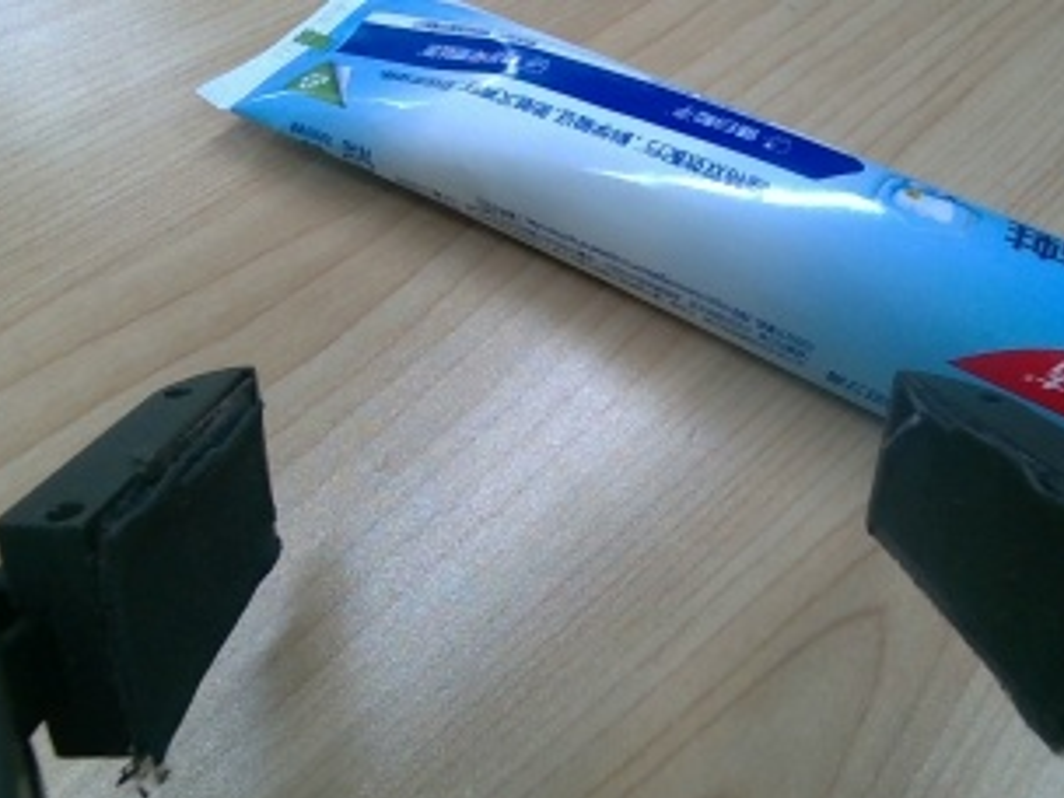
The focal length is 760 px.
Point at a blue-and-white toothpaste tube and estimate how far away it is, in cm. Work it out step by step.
Pixel: (820, 257)
Opposite edges: (723, 333), (800, 138)
Apparent size = sqrt((800 - 723)^2 + (333 - 138)^2) = 210 px
Real size ≈ 3.4 cm
Depth = focal length * real size / apparent size = 760 * 3.4 / 210 = 12.3 cm
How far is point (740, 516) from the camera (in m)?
0.131
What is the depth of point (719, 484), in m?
0.134
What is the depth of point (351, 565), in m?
0.123
